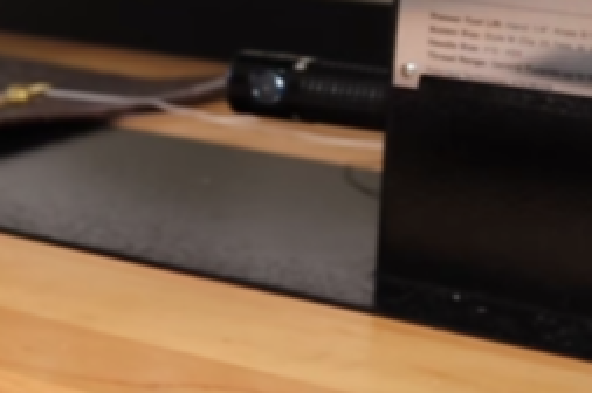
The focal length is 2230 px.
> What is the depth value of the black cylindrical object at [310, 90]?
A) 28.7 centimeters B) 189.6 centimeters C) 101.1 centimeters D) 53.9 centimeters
C) 101.1 centimeters
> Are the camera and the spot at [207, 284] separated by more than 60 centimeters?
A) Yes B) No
A) Yes
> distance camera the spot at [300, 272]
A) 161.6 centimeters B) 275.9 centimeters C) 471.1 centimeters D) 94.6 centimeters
D) 94.6 centimeters
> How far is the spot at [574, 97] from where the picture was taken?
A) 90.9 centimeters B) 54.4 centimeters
A) 90.9 centimeters
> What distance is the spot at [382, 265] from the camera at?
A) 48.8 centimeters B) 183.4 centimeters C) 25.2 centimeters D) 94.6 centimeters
D) 94.6 centimeters
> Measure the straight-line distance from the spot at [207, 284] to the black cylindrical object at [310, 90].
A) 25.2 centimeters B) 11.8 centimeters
B) 11.8 centimeters
